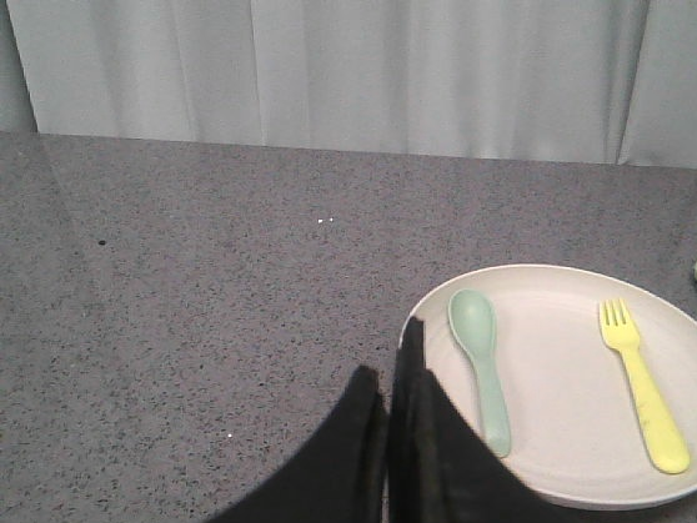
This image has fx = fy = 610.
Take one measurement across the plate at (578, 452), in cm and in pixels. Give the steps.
Physical size ≈ 21.7 cm
Edges: (489, 268), (691, 491)
Apparent size = √((691 - 489)² + (491 - 268)²) = 301 px
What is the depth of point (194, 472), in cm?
36.3
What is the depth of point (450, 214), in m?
0.637
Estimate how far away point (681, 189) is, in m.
0.696
